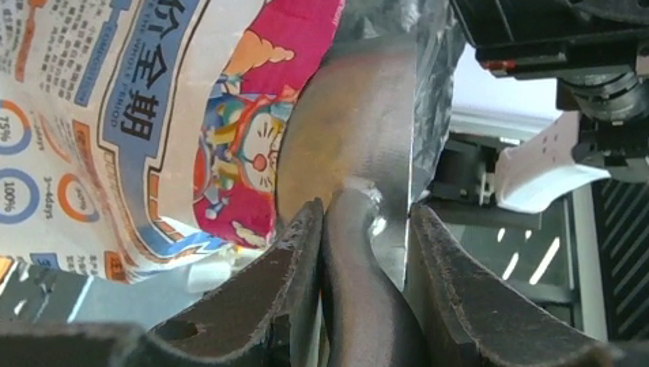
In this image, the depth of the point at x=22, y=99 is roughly 25.4cm.
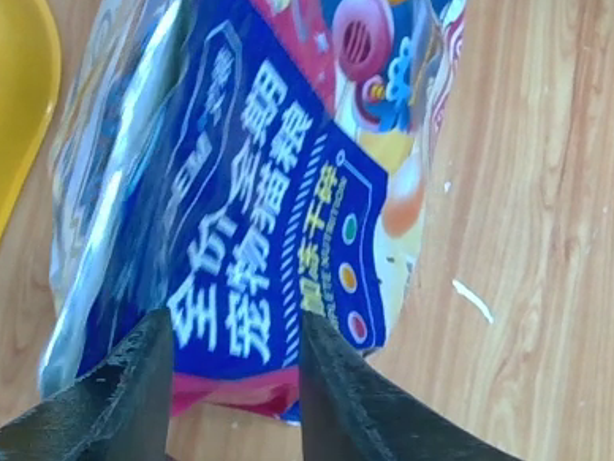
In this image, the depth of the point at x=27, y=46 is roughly 41.0cm.
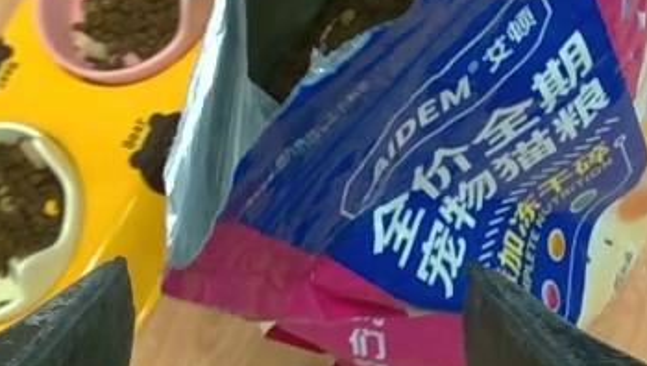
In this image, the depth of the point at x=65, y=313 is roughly 11.3cm.
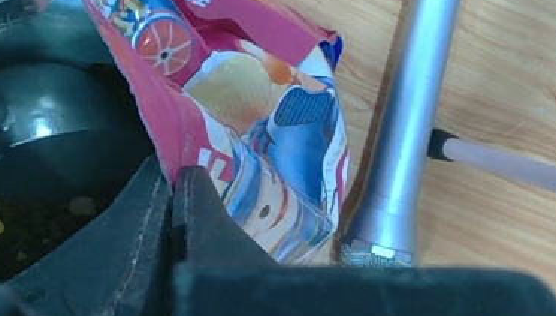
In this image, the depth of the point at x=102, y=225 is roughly 10.3cm.
